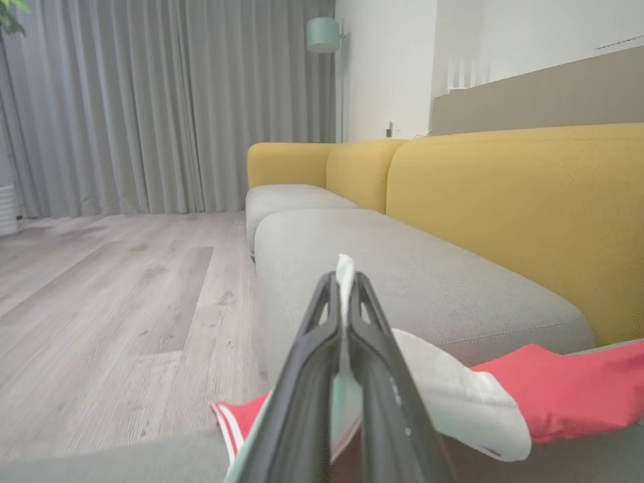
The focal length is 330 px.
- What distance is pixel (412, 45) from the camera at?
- 187 centimeters
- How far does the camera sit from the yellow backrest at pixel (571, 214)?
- 64 centimeters
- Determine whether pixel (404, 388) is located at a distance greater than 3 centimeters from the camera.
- yes
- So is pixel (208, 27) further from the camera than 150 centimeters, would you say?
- yes
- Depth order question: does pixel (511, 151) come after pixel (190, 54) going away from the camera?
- no
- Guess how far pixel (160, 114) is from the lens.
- 317 centimeters
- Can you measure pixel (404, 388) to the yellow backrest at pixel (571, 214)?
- 77 centimeters
